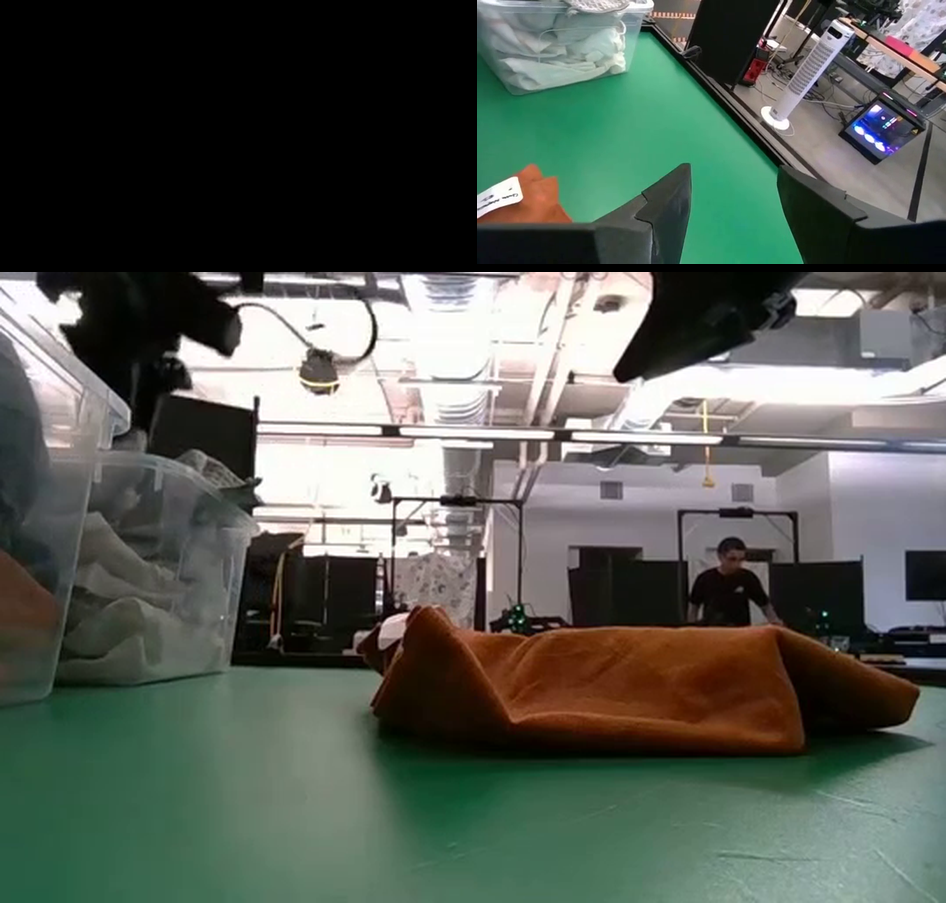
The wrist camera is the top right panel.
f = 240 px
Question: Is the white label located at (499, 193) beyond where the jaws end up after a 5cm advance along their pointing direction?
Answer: Yes

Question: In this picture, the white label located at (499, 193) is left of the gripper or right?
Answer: Left

